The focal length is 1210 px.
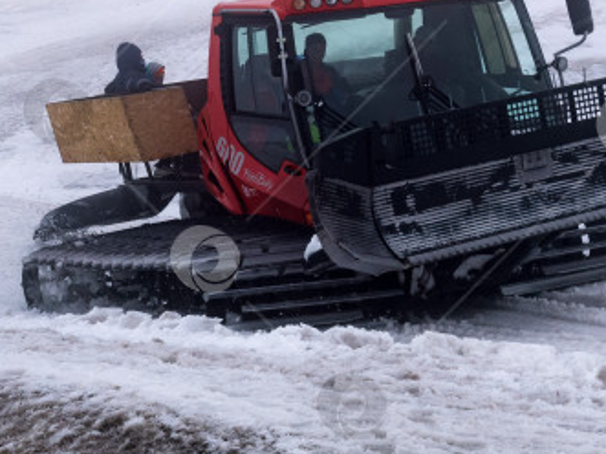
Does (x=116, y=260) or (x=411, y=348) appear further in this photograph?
(x=116, y=260)

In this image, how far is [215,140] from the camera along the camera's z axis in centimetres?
770

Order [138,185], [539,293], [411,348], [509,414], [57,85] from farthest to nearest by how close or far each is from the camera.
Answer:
1. [57,85]
2. [138,185]
3. [539,293]
4. [411,348]
5. [509,414]

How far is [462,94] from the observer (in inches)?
269

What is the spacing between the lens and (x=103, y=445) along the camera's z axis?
158 inches

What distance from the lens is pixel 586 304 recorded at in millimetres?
6306

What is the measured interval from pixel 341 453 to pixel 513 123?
2697 mm

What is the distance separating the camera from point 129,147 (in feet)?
27.4

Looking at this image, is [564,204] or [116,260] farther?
[116,260]

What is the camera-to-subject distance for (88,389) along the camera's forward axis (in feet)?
15.2

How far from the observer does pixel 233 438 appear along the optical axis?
3.95 meters

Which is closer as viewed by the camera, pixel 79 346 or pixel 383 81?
pixel 79 346

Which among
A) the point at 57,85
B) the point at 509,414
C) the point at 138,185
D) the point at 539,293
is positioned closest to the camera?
the point at 509,414

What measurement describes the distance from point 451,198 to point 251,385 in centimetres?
169

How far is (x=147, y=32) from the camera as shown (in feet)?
71.5

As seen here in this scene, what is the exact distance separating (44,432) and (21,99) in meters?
14.5

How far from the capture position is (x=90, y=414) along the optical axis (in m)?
4.31

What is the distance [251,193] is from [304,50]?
1027 millimetres

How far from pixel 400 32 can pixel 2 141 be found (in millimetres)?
9930

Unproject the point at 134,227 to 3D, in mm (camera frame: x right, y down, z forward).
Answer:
(-1166, 4, 8416)

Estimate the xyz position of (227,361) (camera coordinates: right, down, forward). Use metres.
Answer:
(-0.31, 0.56, 5.10)

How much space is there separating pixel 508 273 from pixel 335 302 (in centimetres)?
91

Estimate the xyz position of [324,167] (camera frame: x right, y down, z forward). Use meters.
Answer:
(0.11, -0.29, 5.97)
